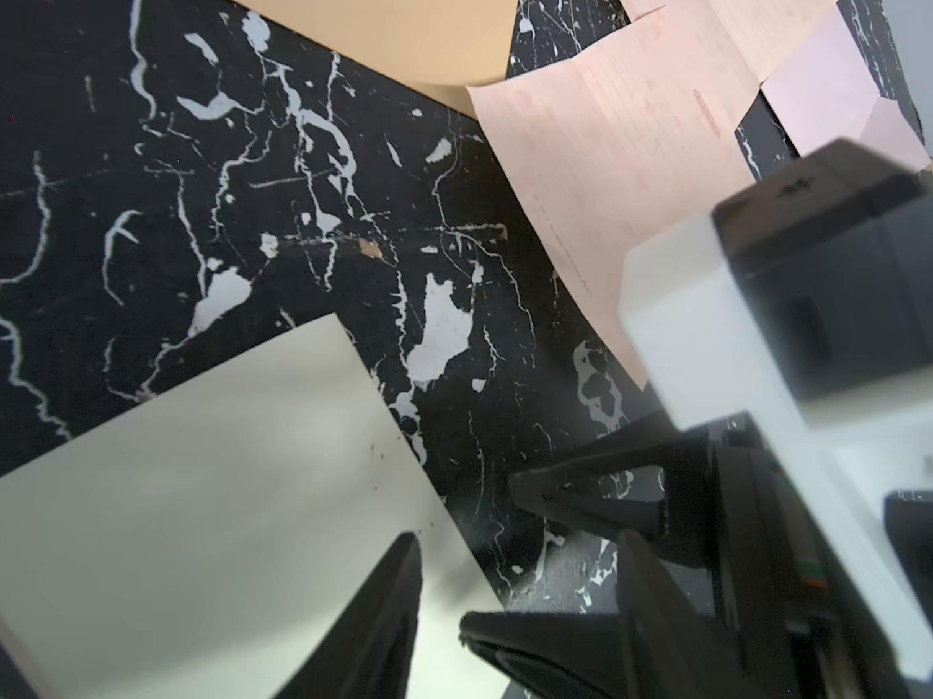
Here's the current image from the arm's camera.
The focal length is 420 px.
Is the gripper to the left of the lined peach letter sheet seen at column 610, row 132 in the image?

yes

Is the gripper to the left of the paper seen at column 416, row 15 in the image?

no

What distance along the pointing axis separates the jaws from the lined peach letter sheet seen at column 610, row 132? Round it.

Along the gripper's pointing direction, the lined peach letter sheet seen at column 610, row 132 lies ahead of the fingertips by 19 centimetres.

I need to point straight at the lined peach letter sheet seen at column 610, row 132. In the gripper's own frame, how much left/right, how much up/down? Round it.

In gripper coordinates, pointing the fingers straight at the lined peach letter sheet seen at column 610, row 132 calls for a shift of 5 centimetres right and 7 centimetres up.

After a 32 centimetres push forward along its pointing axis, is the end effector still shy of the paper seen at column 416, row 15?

no

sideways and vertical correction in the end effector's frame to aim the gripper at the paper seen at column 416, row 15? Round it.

The in-plane displacement from the gripper axis to the paper seen at column 416, row 15 amounts to 5 centimetres left and 12 centimetres up.

